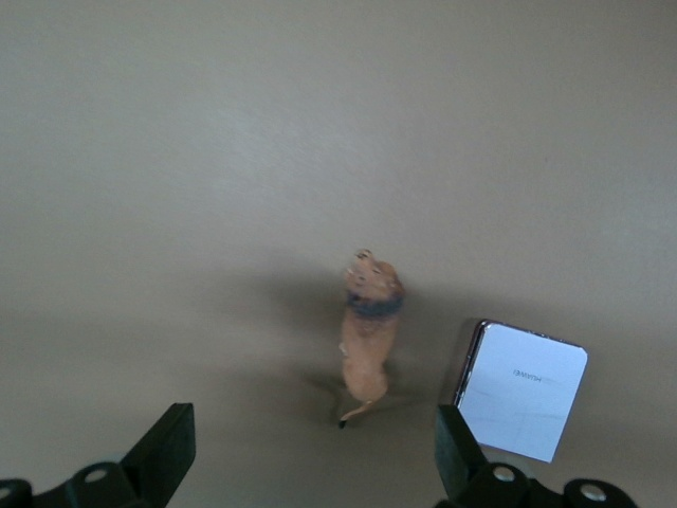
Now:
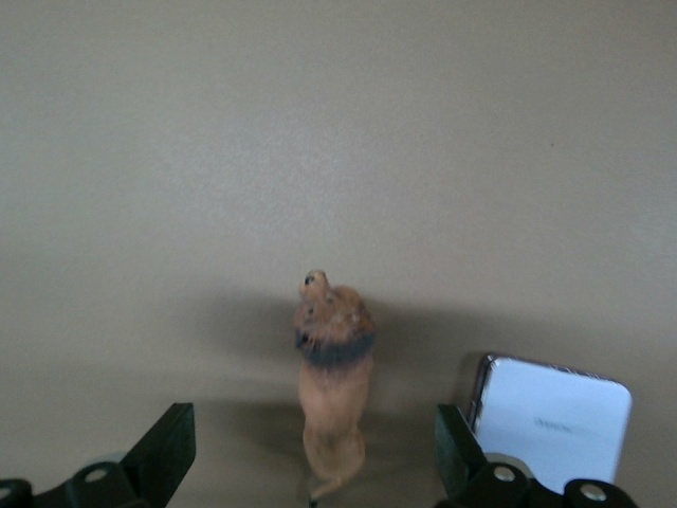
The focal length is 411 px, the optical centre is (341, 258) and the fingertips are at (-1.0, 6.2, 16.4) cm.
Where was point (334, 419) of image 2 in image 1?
[369, 357]
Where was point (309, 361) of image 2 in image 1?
[356, 314]
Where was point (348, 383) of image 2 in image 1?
[383, 332]
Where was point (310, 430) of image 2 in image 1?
[350, 364]
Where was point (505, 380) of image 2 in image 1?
[494, 340]
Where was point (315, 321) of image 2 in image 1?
[365, 285]
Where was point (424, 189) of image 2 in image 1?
[442, 188]
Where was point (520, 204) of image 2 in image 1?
[517, 205]
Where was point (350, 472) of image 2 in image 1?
[377, 398]
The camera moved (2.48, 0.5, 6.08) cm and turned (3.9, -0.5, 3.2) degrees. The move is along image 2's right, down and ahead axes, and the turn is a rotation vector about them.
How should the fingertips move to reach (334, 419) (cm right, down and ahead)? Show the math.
Match in image 1: (369, 357)
Lens distortion: small
With the camera's turn undone = (369, 357) rotated by (-3.9, 0.5, -3.2) degrees = (380, 385)
Parallax in x = 380 − 334 = 46 px
Pixels from centre = 380 − 341 = 39 px
Depth = (focal length × move right − pixels from centre × move ahead) ÷ parallax = (411 × 2.48 − 39 × 6.08) ÷ 46 = (1019.28 − 237.12) ÷ 46 = 782.16 ÷ 46 = 17.0 cm
Right of the camera = (x − centre x) × depth ÷ focal length = (334 − 341) × 17.0 ÷ 411 = -0.3 cm
Down from the camera = (y − centre y) × depth ÷ focal length = (419 − 258) × 17.0 ÷ 411 = 6.7 cm
From the fingertips = (right, down, depth) − fingertips = (-0.3, 6.7, 17.0) − (-1.0, 6.2, 16.4) = (0.7, 0.5, 0.6) cm
Between the fingers? maybe
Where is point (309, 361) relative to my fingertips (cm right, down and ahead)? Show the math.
Match in image 1: (356, 314)
Lens distortion: small
With the camera's turn undone = (356, 314) rotated by (-3.9, 0.5, -3.2) degrees = (364, 342)
Parallax in x = 364 − 309 = 55 px
Pixels from centre = 364 − 341 = 23 px
Depth = (focal length × move right − pixels from centre × move ahead) ÷ parallax = (411 × 2.48 − 23 × 6.08) ÷ 55 = (1019.28 − 139.84) ÷ 55 = 879.44 ÷ 55 = 16.0 cm
Right of the camera = (x − centre x) × depth ÷ focal length = (309 − 341) × 16.0 ÷ 411 = -1.2 cm
Down from the camera = (y − centre y) × depth ÷ focal length = (361 − 258) × 16.0 ÷ 411 = 4.0 cm
From the fingertips = (right, down, depth) − fingertips = (-1.2, 4.0, 16.0) − (-1.0, 6.2, 16.4) = (-0.2, -2.2, -0.4) cm
Between the fingers? no
